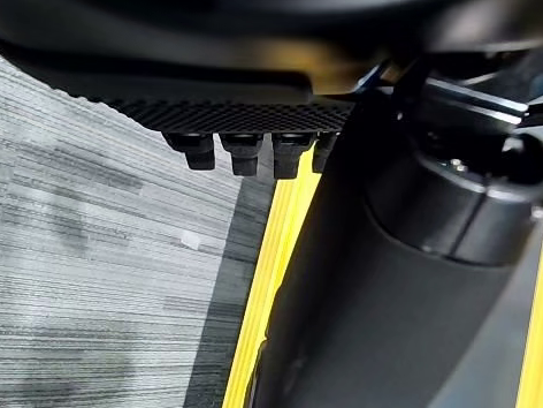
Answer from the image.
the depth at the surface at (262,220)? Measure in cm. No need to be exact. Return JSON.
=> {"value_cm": 80}
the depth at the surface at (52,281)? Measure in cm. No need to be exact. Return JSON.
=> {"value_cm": 55}
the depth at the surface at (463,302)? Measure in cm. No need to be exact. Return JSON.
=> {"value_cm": 6}
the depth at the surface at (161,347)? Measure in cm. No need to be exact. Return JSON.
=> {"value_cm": 67}
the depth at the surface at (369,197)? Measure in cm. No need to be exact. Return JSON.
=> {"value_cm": 6}
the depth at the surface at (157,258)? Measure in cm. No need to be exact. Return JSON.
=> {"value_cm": 65}
